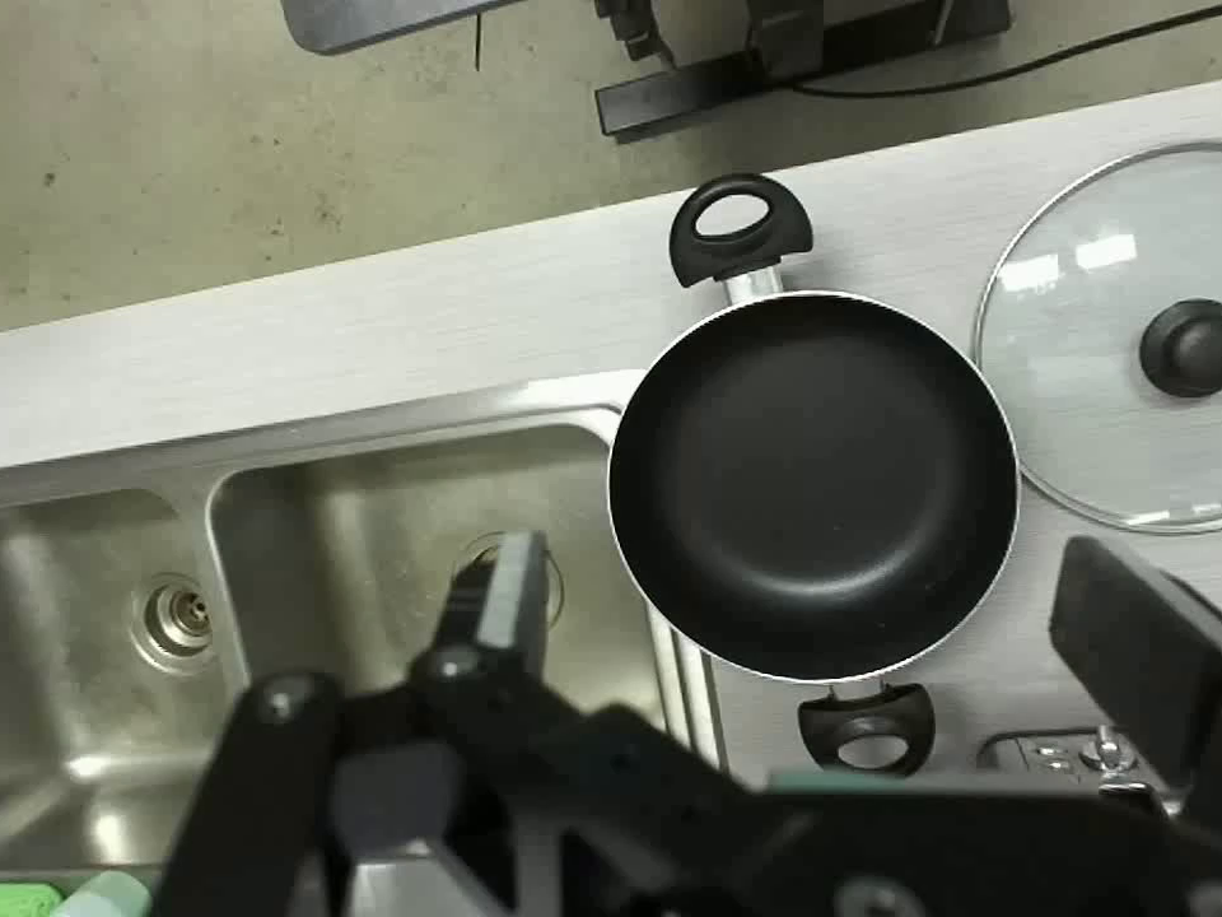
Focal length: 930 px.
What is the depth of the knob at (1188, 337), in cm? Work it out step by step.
Real span ≈ 6.0 cm
Edge pixels: (1172, 304), (1216, 392)
Span in the image = √((1216 - 1172)² + (392 - 304)²) = 98 px
Depth = focal length × real span / span in the image = 930 × 6.0 / 98 = 56.9 cm
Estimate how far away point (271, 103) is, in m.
1.655
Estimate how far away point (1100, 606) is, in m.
0.147
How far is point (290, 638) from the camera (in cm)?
89.9
